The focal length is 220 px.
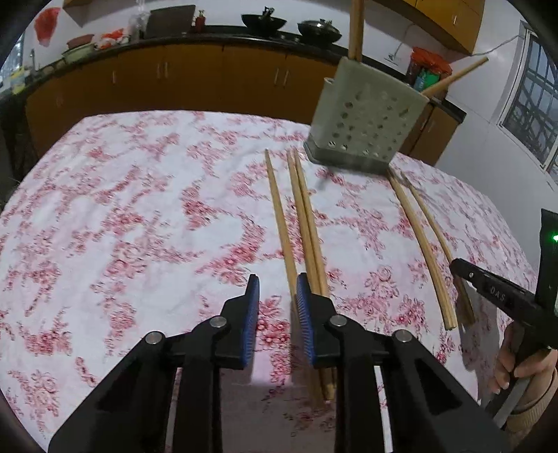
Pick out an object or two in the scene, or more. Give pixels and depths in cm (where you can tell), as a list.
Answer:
- perforated pale-green utensil holder (366,118): 22.5 cm
- dark counter carrying woks (224,30)

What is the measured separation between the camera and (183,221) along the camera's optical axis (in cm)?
17.1

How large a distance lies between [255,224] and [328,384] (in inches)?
5.49

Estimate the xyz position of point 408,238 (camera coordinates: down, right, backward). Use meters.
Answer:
(0.015, 0.154, -0.220)

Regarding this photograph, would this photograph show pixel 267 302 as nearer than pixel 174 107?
Yes

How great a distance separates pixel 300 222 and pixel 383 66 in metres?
2.101

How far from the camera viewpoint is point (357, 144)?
258 mm

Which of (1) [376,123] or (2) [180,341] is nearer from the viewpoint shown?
(2) [180,341]

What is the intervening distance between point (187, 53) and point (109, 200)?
1307mm

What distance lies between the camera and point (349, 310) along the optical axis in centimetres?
15.0

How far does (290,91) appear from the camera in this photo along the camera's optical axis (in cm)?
117.2

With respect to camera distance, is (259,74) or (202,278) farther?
(259,74)

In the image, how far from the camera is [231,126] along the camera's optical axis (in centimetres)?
29.9

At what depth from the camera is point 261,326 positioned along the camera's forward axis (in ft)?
0.429

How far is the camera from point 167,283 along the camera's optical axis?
133 millimetres

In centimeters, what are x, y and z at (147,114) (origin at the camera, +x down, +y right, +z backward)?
(-19.6, -22.9, -28.9)

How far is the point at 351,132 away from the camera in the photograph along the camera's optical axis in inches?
9.54

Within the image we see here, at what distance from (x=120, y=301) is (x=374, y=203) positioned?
27.7 cm
